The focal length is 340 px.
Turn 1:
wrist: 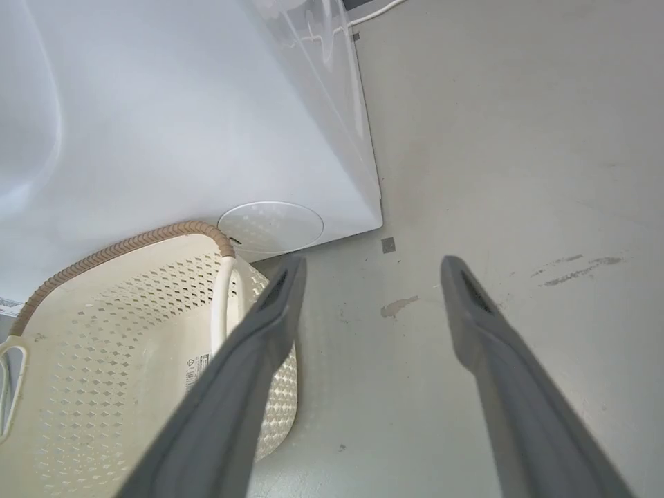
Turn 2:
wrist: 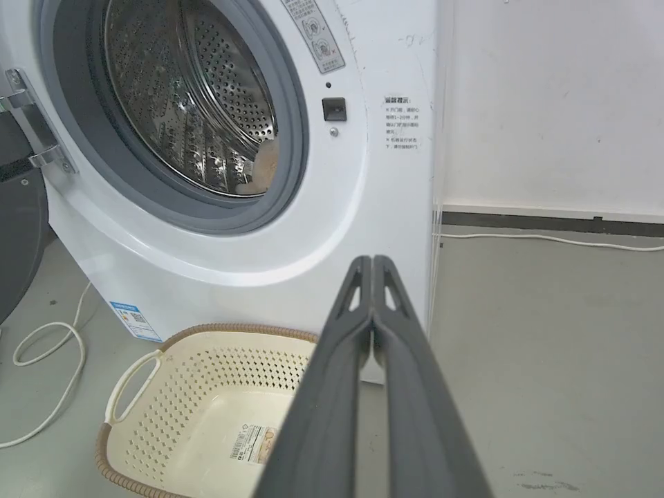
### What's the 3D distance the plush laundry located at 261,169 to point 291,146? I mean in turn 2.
11.7 inches

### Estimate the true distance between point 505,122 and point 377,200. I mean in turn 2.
22.7 inches

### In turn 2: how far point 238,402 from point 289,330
7.6 inches

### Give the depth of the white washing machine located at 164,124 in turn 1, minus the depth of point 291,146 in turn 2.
-4.7 inches

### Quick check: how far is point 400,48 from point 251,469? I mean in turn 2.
23.2 inches

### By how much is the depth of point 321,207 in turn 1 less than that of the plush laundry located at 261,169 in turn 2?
11.8 inches

